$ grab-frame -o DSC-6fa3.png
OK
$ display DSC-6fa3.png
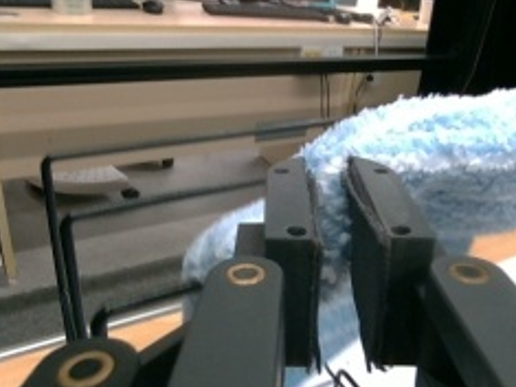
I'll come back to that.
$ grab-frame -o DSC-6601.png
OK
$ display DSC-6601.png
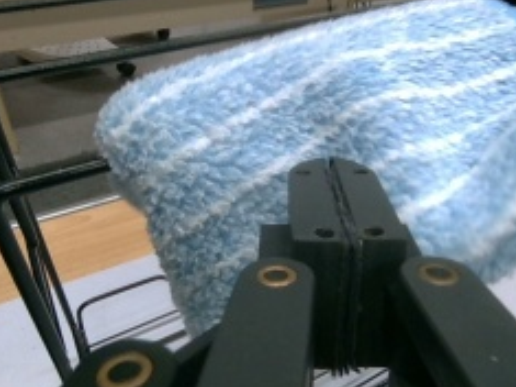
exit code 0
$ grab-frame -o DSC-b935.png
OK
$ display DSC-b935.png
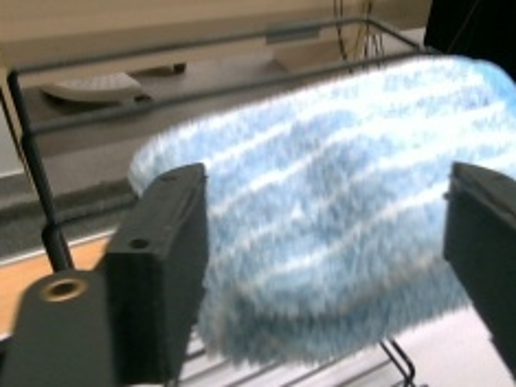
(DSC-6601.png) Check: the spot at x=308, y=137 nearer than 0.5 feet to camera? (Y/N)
Y.
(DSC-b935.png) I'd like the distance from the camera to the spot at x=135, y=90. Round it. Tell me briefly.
The z-distance from the camera to the spot at x=135, y=90 is 6 feet.
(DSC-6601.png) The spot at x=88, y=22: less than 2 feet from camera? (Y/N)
N.
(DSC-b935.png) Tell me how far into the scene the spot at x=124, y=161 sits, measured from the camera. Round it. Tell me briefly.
Along the camera's viewing axis, the spot at x=124, y=161 is 5 feet out.
